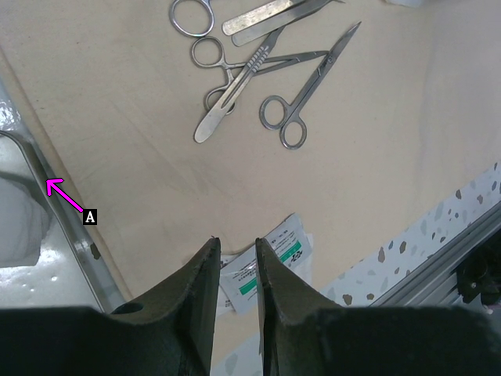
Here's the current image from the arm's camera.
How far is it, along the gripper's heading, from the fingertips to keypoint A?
2.0 inches
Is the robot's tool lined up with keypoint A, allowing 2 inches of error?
no
